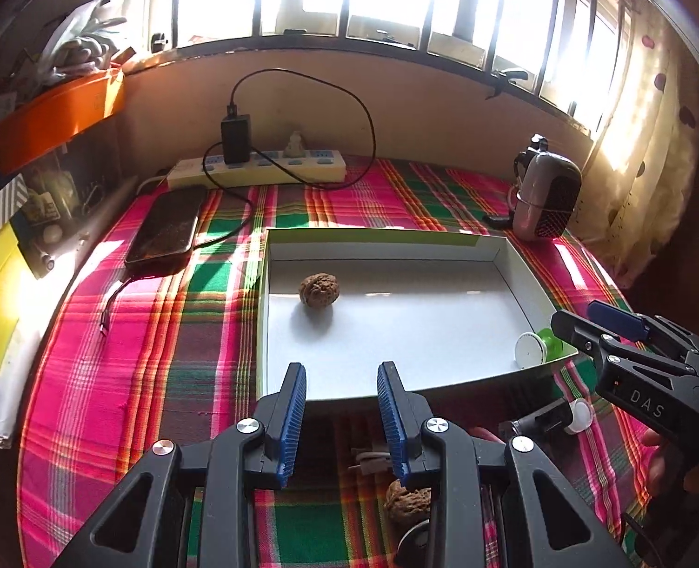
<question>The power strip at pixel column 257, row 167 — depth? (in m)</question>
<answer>0.352 m</answer>
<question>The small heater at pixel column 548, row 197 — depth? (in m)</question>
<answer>0.291 m</answer>
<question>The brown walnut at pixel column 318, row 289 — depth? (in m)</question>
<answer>0.202 m</answer>
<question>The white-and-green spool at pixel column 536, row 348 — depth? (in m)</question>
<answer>0.180 m</answer>
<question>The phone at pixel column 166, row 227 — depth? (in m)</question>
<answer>0.257 m</answer>
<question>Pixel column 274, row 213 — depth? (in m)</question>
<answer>0.314 m</answer>
